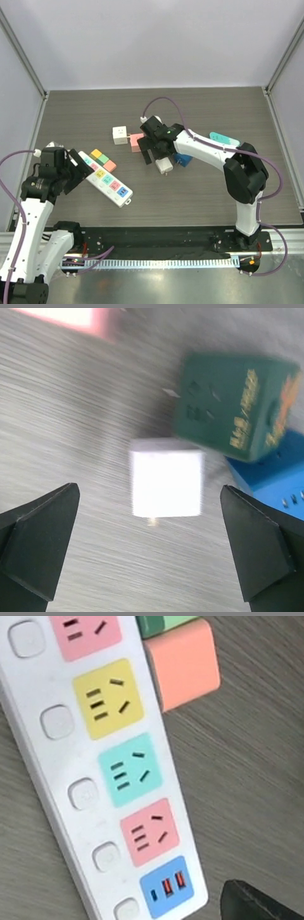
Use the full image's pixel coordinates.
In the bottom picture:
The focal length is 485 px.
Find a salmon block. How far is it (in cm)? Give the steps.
Pixel: (184, 664)
Opposite edges: (176, 629), (194, 699)
Size in pixels = sqrt((194 - 176)^2 + (699 - 629)^2) = 72 px
True size: about 4.0 cm
Depth = focal length * true size / size in pixels = 485 * 4.0 / 72 = 26.9 cm
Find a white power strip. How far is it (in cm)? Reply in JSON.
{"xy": [108, 699], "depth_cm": 25.4}
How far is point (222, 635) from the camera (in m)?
0.31
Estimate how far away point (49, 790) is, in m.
0.26
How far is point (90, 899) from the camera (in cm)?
29.0
